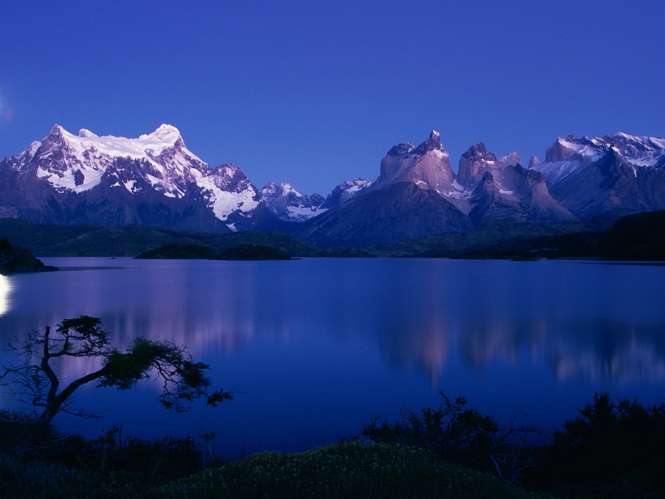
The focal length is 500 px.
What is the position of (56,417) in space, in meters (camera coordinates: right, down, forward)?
(-11.72, 7.15, 20.62)

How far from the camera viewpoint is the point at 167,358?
19.1m

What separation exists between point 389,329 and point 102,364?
25501mm

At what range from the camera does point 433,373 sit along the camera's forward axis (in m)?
29.8

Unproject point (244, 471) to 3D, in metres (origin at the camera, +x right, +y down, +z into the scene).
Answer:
(-2.01, 5.03, 11.23)

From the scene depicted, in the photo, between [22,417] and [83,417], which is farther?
[83,417]

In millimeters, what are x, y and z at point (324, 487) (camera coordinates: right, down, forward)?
(-175, 4837, 10157)

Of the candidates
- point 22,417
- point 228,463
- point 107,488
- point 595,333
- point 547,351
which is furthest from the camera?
point 595,333

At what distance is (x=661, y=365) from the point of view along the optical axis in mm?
31824

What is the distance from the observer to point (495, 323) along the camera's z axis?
165 ft

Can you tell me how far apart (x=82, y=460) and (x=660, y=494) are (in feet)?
50.2

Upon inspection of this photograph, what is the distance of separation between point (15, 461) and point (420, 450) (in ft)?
32.5

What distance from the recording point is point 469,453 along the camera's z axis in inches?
623

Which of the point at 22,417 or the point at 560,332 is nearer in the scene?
the point at 22,417

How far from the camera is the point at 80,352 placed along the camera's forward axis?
62.1 ft

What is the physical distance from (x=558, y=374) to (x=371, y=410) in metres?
13.2

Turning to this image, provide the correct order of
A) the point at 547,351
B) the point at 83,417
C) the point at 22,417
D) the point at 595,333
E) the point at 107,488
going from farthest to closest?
the point at 595,333 → the point at 547,351 → the point at 83,417 → the point at 22,417 → the point at 107,488

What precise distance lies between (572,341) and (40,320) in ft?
158

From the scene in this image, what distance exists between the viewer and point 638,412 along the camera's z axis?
55.4 feet

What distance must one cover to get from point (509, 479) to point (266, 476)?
7.51 metres

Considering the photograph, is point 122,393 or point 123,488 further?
point 122,393

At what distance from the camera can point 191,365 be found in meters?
20.5

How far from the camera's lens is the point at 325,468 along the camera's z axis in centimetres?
1102
